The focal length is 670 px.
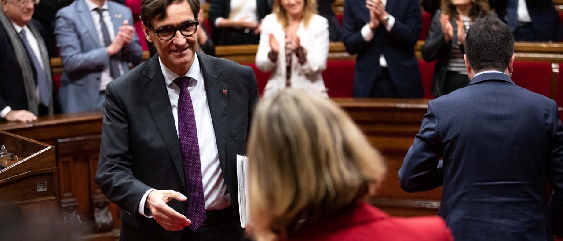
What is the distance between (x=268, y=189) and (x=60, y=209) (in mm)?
372

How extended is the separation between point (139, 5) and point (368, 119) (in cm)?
219

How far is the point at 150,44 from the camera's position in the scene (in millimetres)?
4598

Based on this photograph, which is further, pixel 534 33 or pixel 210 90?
pixel 534 33

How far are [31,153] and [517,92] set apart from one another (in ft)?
6.25

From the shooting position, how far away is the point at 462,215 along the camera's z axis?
7.38 ft

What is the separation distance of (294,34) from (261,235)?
10.3 feet

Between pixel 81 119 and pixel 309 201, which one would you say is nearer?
pixel 309 201

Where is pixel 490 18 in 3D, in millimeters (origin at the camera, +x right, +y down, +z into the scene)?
(742, -363, 2395)

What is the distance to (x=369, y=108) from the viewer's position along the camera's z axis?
4051 mm

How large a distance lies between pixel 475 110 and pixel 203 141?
91 centimetres

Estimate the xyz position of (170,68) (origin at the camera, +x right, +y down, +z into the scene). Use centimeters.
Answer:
(-37, -17, 224)

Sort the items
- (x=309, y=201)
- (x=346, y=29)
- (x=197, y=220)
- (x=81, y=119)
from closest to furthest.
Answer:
(x=309, y=201) → (x=197, y=220) → (x=81, y=119) → (x=346, y=29)

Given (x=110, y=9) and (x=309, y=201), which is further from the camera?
(x=110, y=9)

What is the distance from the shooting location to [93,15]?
4.39m

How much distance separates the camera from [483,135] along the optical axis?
222 centimetres

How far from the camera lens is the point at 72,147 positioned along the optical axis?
3826mm

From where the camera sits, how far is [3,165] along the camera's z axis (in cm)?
269

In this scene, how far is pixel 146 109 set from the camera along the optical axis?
219 centimetres

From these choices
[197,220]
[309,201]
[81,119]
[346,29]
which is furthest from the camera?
[346,29]

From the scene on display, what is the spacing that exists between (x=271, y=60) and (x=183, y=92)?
2.15 meters

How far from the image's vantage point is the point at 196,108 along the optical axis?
87.9 inches

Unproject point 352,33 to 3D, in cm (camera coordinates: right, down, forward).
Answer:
(48, -59, 452)
